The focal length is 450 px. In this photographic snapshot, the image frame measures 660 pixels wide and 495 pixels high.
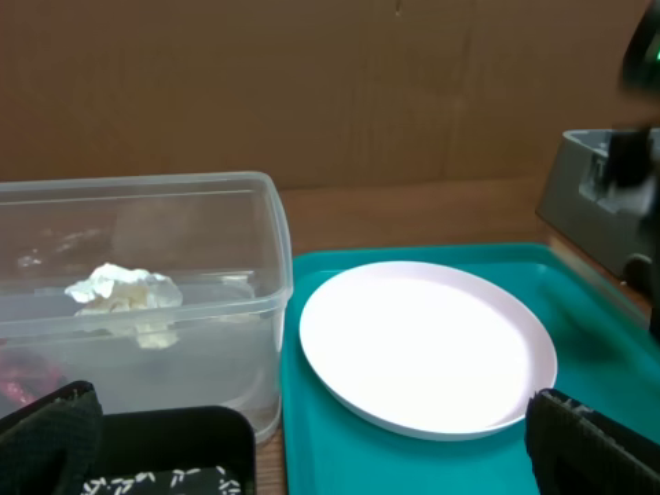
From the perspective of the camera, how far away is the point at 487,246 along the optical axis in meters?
0.463

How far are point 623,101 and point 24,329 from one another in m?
0.773

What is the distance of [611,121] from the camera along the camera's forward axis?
67.2 centimetres

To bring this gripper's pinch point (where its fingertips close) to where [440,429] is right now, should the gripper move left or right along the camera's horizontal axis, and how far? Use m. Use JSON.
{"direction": "right", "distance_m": 0.073}

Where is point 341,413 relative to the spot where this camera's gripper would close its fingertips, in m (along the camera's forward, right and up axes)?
(0.199, 0.011, -0.075)

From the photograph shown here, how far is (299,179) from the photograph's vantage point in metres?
0.617

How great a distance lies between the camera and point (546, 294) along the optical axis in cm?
41.7

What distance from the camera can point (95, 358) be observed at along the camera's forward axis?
225 millimetres

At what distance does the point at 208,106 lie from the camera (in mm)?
547

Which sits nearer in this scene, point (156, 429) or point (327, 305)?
point (156, 429)

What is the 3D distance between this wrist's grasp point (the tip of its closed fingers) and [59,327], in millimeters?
174

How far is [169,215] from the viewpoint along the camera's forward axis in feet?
1.250

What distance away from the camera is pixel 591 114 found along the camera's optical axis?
66.0 cm

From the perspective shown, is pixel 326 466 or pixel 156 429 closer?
pixel 156 429

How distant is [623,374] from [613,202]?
0.663ft

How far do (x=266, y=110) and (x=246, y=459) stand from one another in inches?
17.04

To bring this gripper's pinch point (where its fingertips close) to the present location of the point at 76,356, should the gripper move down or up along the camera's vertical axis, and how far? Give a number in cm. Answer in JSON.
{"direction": "down", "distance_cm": 2.2}

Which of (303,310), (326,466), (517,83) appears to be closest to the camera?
(326,466)

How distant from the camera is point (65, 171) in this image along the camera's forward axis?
55.4 centimetres

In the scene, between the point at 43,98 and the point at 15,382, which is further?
the point at 43,98

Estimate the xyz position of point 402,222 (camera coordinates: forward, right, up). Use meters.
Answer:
(0.544, 0.087, 0.031)

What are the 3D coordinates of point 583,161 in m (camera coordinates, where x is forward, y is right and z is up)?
(0.501, 0.281, 0.095)

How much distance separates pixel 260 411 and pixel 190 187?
19.2 centimetres

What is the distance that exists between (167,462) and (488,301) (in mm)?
273

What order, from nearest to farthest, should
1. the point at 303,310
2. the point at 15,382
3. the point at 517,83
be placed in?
the point at 15,382
the point at 303,310
the point at 517,83

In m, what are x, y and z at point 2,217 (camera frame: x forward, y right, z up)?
(0.357, -0.270, 0.024)

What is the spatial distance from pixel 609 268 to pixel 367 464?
1.155ft
